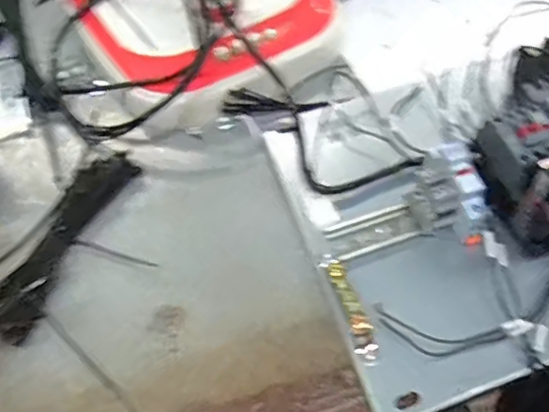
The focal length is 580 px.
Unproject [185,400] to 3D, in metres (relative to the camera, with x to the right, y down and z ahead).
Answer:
(-0.065, 0.144, 0.443)

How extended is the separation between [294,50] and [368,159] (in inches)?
5.65

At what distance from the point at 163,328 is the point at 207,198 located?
12.6 centimetres

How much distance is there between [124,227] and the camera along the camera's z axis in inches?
20.97

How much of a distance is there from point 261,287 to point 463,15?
0.42 metres

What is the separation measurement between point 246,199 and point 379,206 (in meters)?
0.12

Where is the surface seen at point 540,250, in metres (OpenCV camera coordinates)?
(0.216, 0.036, 0.453)

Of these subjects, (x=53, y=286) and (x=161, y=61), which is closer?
(x=53, y=286)

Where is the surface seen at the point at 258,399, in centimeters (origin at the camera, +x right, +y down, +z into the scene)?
(-1.1, 14.5, 44.0)

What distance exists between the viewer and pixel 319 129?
56.5 centimetres

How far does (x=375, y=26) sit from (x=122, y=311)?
416 mm

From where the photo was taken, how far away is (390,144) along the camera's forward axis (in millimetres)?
532

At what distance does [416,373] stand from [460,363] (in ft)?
0.11

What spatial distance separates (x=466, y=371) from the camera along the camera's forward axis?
0.42 metres

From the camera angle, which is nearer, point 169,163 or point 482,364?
point 482,364

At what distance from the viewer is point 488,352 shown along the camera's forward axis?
42.5 centimetres

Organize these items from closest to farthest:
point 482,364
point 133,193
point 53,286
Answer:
point 482,364, point 53,286, point 133,193

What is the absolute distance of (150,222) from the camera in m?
0.53

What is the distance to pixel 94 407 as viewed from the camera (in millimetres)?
444

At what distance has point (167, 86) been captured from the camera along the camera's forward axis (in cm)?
56.7

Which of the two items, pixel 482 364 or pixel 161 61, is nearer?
pixel 482 364

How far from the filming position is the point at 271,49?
1.941 ft

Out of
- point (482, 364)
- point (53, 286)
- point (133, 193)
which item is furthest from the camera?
point (133, 193)
